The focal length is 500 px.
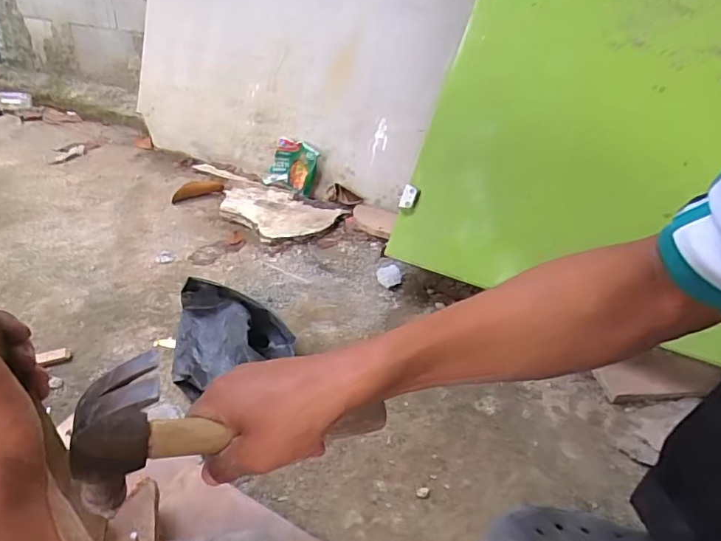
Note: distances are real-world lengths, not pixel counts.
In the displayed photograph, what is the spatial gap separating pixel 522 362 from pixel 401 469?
339 mm

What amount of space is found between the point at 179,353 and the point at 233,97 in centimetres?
75.5

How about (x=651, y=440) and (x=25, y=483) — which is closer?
(x=25, y=483)

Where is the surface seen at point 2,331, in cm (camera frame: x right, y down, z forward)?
(-21.3, 3.7, 27.3)

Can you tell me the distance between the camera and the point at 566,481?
645 millimetres

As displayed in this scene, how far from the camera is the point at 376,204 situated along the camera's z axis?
45.65 inches

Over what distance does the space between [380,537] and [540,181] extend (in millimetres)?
555

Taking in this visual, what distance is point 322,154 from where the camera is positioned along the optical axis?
114.9 cm

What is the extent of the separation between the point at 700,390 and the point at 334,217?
0.662 m

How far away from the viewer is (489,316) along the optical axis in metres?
0.349

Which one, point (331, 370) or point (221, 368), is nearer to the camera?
point (331, 370)

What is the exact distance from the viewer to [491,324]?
0.344 m

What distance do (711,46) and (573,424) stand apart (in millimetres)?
538

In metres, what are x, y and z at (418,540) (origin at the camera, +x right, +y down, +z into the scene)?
(0.060, 0.295, 0.565)

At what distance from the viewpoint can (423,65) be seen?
3.878ft

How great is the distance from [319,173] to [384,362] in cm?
88.9

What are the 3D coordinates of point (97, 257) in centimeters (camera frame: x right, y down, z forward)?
(-52.6, -2.7, 93.9)

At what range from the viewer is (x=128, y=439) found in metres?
0.302

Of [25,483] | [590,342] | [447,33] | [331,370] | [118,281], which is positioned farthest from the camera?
[447,33]

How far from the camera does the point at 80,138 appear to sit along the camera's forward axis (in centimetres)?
136.8

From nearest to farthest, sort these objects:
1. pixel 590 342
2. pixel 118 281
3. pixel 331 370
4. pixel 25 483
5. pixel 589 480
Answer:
pixel 25 483, pixel 331 370, pixel 590 342, pixel 589 480, pixel 118 281

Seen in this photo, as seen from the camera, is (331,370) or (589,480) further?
(589,480)

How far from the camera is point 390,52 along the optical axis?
1.135 m
